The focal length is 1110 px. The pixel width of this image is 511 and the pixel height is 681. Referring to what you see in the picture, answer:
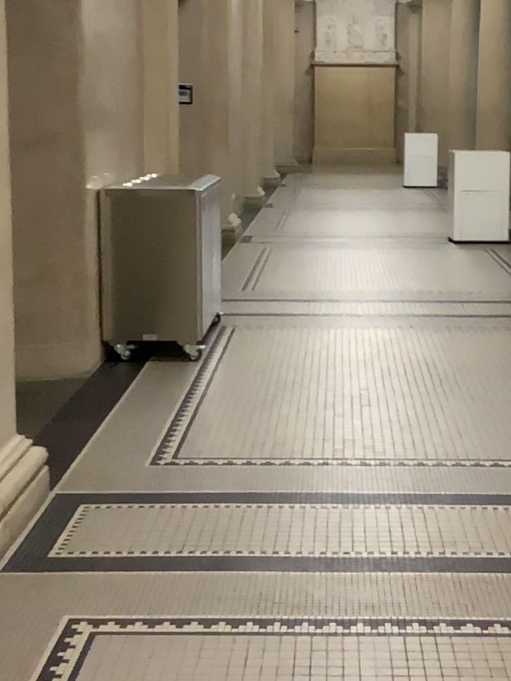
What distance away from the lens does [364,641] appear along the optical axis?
319 centimetres

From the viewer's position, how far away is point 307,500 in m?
4.26

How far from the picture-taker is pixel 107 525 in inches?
159

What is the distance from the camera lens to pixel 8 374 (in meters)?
4.12

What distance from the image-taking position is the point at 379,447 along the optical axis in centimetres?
483

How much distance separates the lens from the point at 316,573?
3.62m

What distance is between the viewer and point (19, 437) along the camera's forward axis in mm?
4355
